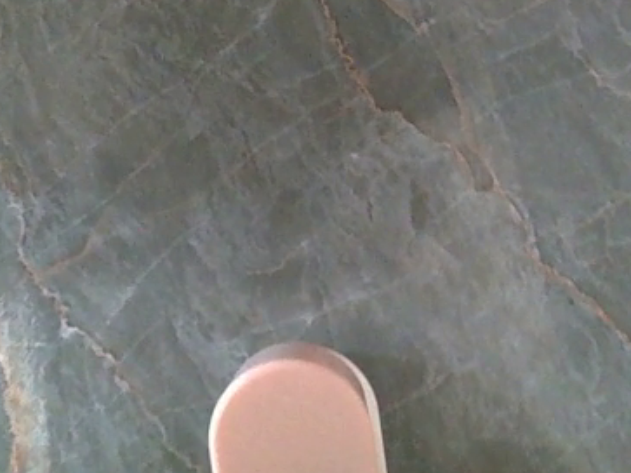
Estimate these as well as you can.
Question: What's the distance to the point at (273,11) from the camera position in cm?
Answer: 14.6 cm

Question: the depth at the point at (492,341) in cm?
Answer: 12.9 cm

Question: What is the Euclidean distance between the point at (273,11) and the point at (358,219) in cm?
Answer: 4.9 cm

Question: Find the depth of the point at (277,458). I need it in cm.
Answer: 8.5 cm

Question: Tell me which of the point at (334,428) and the point at (358,219) is more distant from the lens.
Answer: the point at (358,219)

Question: Report the depth value at the point at (86,341). I need it in cm.
Answer: 13.2 cm

Question: From the camera, how far is the point at (129,2) in cm?
Answer: 14.7 cm

